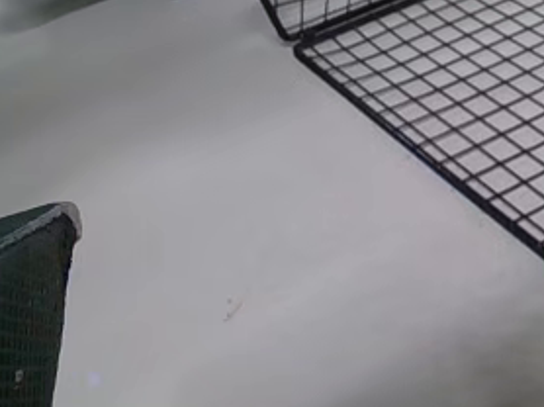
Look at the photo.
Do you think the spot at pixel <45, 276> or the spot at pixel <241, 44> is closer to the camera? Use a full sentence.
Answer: Comparing the spot at pixel <45, 276> with the spot at pixel <241, 44>, the nearer to the camera is the spot at pixel <45, 276>.
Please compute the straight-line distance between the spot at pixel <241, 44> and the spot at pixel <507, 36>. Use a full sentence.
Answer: The distance from the spot at pixel <241, 44> to the spot at pixel <507, 36> is 11.7 centimeters.
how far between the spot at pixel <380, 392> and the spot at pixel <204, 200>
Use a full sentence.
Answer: Measured point to point, the spot at pixel <380, 392> and the spot at pixel <204, 200> are 9.7 centimeters apart.
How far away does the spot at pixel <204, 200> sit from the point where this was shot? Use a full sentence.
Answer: The spot at pixel <204, 200> is at a depth of 27.0 centimeters.
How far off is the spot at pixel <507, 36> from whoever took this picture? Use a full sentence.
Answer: The spot at pixel <507, 36> has a depth from the camera of 33.2 centimeters.
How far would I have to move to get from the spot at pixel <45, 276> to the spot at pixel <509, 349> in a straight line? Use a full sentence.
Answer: The spot at pixel <509, 349> lies at a distance from the spot at pixel <45, 276> of about 15.7 centimeters.
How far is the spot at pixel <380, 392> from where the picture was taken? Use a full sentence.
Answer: The distance between the lens and the spot at pixel <380, 392> is 20.6 centimeters.
